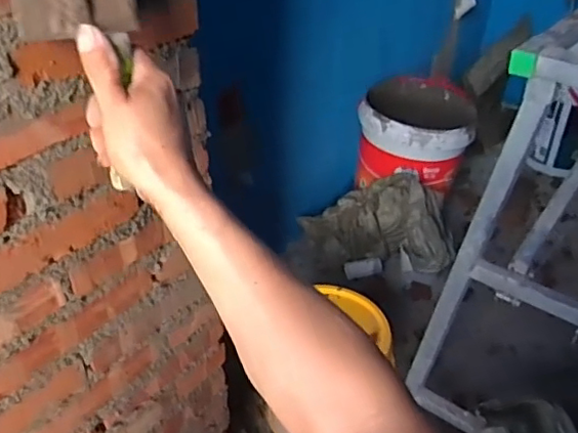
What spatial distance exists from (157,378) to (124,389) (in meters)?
0.06

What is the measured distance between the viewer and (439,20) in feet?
6.35

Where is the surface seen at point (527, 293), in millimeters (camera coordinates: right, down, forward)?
(359, 117, 885)

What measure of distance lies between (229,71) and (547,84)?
1038 mm

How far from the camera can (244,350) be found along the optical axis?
1.476ft

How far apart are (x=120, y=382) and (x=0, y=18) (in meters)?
0.46

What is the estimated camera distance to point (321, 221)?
1.62 m

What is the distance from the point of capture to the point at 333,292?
1202 millimetres

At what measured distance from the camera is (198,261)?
1.507ft

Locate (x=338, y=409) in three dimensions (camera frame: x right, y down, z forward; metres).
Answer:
(0.035, 0.137, 0.412)

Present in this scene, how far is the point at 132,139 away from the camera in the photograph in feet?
1.45

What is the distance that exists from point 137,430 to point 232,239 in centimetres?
50.6

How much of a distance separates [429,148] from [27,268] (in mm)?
1171

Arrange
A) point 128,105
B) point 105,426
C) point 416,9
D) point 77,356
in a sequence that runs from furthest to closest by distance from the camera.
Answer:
point 416,9
point 105,426
point 77,356
point 128,105

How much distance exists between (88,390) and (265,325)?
0.38 metres

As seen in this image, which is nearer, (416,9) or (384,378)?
(384,378)

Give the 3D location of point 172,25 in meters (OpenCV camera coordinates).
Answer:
(-0.119, -0.195, 0.627)

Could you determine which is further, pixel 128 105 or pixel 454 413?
pixel 454 413

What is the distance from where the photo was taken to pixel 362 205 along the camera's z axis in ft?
5.36

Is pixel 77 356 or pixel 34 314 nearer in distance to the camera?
pixel 34 314

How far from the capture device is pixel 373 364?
0.42 meters

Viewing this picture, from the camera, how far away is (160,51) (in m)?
0.62

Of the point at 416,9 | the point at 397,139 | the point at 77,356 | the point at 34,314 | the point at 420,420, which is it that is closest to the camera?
the point at 420,420
